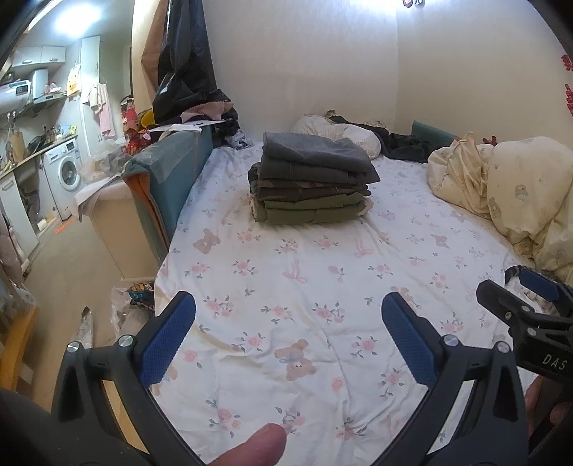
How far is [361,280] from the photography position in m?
0.412

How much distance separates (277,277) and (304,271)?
0.187 ft

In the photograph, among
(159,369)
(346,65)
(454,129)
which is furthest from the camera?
(346,65)

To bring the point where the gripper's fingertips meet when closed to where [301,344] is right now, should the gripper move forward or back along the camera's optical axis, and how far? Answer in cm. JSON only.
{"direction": "forward", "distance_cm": 17.0}

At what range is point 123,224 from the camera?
628 millimetres

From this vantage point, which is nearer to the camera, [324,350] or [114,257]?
[324,350]

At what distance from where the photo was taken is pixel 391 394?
0.218 meters

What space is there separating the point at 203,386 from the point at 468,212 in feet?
3.082

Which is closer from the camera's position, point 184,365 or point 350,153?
point 184,365

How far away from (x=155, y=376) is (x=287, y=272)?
0.374 metres

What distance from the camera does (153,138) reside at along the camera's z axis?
76.4cm

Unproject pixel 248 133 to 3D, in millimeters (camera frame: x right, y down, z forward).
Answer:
(-282, -692, 1474)

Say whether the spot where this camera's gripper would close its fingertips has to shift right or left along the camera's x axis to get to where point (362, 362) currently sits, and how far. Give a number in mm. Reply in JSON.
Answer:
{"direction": "right", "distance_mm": 112}

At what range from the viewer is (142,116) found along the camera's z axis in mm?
897

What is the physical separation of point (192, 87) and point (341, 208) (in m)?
1.106

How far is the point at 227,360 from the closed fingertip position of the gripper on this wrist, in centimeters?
22.3

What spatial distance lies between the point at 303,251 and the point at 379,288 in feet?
0.596

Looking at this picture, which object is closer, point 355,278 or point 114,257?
point 355,278

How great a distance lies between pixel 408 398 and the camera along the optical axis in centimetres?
20.6

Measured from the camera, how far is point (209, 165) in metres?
0.944

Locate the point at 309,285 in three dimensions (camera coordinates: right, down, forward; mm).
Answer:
(43, 106, 402)

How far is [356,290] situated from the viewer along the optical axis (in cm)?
39.2

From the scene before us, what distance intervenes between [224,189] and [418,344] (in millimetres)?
707

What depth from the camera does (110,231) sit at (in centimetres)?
63.4

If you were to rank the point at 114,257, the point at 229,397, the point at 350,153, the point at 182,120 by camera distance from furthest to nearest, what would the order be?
1. the point at 182,120
2. the point at 114,257
3. the point at 350,153
4. the point at 229,397

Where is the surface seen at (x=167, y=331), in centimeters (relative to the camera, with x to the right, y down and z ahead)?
(-5.2, 4.4, 7.7)

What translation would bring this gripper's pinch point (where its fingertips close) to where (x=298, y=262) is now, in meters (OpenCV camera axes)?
(0.024, 0.033, 0.323)
